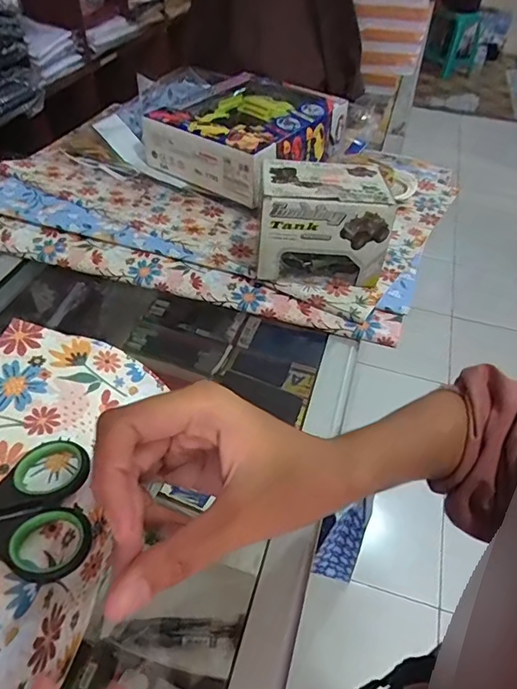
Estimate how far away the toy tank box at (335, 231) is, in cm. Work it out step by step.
Endpoints: (260, 217), (395, 217)
Physical size: about 13.0 cm
Apparent size = 395 - 260 = 135 px
Focal length: about 490 px
Depth = focal length * physical size / apparent size = 490 * 13.0 / 135 = 47.2 cm
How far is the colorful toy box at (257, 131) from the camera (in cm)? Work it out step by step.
Endpoints: (147, 113), (322, 160)
Physical size: about 22.6 cm
Apparent size = sqrt((322 - 147)^2 + (160 - 113)^2) = 181 px
Depth = focal length * physical size / apparent size = 490 * 22.6 / 181 = 61.2 cm
